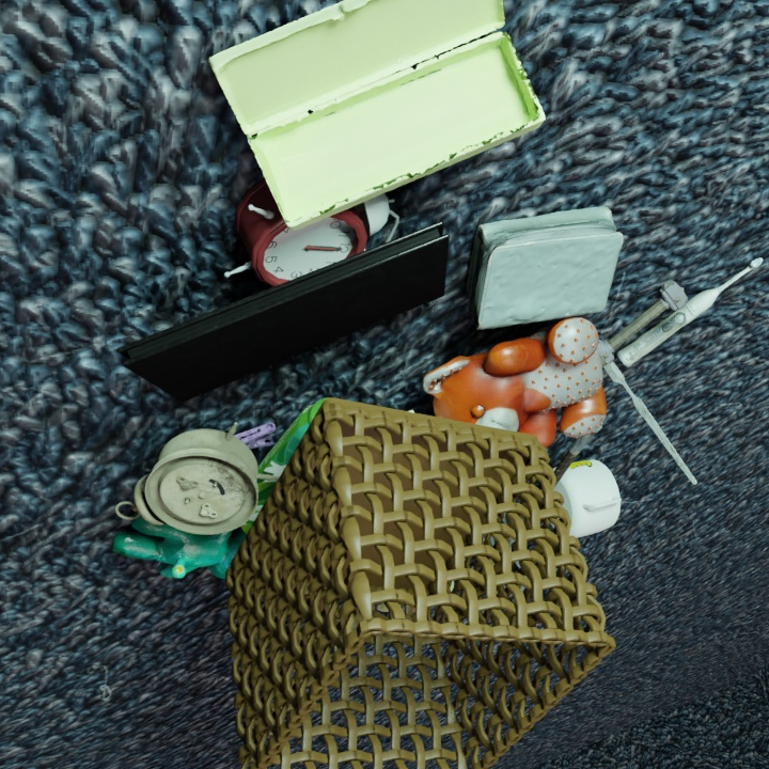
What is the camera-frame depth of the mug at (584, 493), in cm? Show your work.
Edges: (577, 461), (601, 531)
True span across the view ≈ 9.4 cm
Apparent span = √((601 − 577)² + (531 − 461)²) = 74 px
Focal length ≈ 980 px
Distance = focal length × true span ÷ apparent span = 980 × 9.4 ÷ 74 = 124.5 cm
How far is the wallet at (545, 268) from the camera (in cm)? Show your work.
Edges: (468, 278), (618, 256)
True span across the view ≈ 13.2 cm
Apparent span = √((618 − 468)² + (278 − 256)²) = 152 px
Distance = focal length × true span ÷ apparent span = 980 × 13.2 ÷ 152 = 85.1 cm
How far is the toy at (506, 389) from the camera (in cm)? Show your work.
Edges: (434, 414), (611, 350)
True span across the view ≈ 18.2 cm
Apparent span = √((611 − 434)² + (414 − 350)²) = 188 px
Distance = focal length × true span ÷ apparent span = 980 × 18.2 ÷ 188 = 94.9 cm
